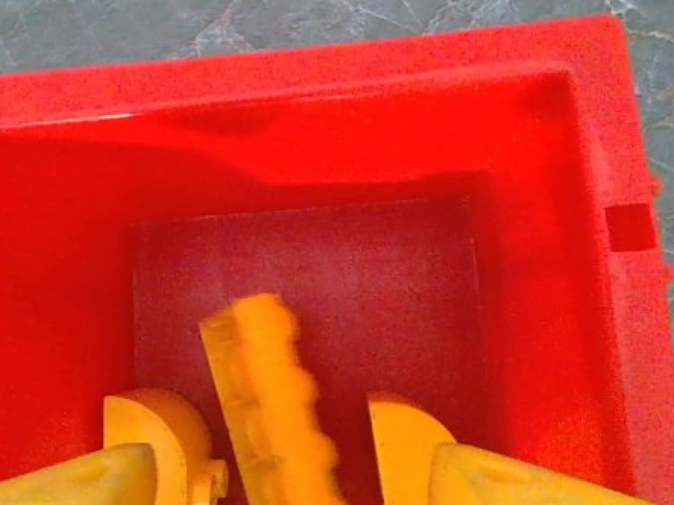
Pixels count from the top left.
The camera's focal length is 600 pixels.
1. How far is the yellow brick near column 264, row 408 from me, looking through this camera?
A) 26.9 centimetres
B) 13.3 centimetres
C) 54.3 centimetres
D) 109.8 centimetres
B
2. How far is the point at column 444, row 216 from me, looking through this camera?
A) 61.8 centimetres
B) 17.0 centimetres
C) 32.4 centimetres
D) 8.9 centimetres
B
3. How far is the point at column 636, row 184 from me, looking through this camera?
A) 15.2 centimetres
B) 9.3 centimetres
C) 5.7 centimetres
B
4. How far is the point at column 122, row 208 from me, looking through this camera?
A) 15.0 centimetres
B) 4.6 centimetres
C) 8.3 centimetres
A
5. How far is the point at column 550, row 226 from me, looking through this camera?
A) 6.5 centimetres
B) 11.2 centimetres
B
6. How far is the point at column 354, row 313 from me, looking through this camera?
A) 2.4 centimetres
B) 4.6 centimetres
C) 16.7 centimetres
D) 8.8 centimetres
C
